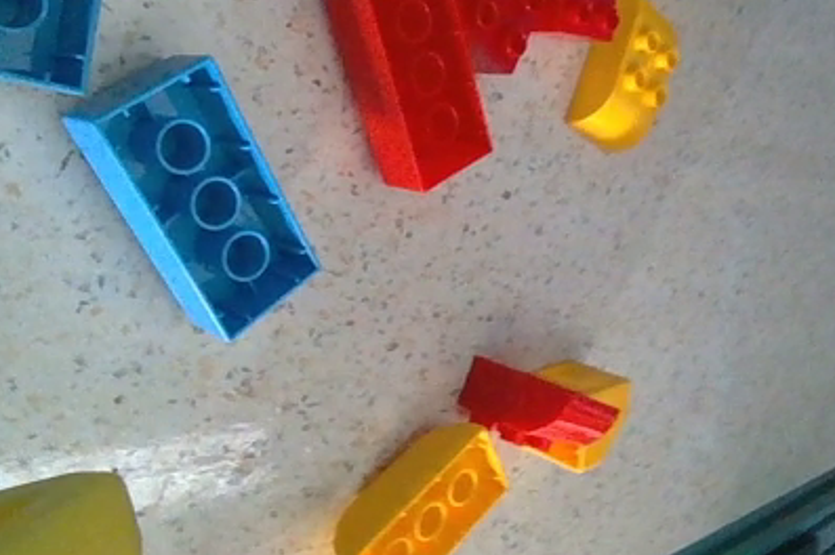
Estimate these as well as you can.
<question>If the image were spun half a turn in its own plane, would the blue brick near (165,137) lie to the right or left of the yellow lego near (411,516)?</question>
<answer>right</answer>
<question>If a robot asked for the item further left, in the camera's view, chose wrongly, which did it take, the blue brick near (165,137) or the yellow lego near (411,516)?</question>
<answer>the yellow lego</answer>
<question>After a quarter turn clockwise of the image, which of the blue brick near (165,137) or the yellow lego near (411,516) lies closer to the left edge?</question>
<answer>the yellow lego</answer>
